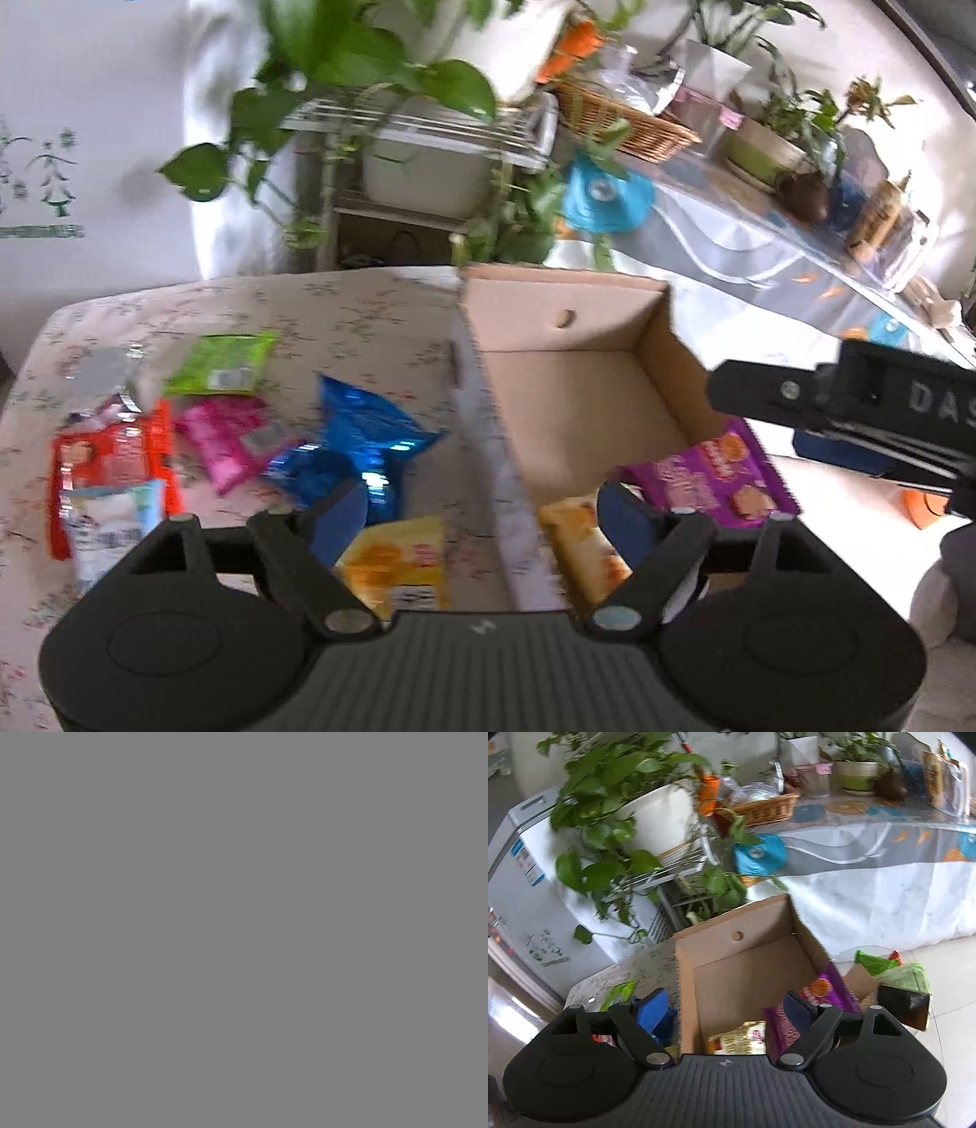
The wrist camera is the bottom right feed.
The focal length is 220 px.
Compute the depth of the small box at 905,1006 in camera coordinates. In cm, please. 33.4 cm
Is pixel 684,919 at less than 100 cm from the camera? Return a boolean. True
I'd like the distance from the camera to the purple pack at 820,997. In cm, please. 22.9 cm
The long cloth-covered table at 870,863 is how far from the camera, in cm? 39.5 cm
